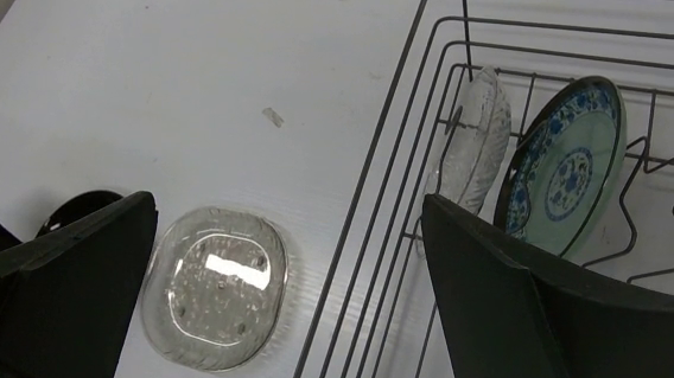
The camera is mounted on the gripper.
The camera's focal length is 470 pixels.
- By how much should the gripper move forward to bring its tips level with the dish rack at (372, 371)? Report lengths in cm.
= 1.8
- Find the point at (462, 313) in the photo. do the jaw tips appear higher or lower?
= higher
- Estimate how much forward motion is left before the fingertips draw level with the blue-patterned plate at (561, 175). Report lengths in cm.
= 11.0
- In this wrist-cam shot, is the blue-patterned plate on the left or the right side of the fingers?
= right
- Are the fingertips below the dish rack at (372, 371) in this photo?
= no
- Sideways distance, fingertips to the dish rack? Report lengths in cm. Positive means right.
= 5.9
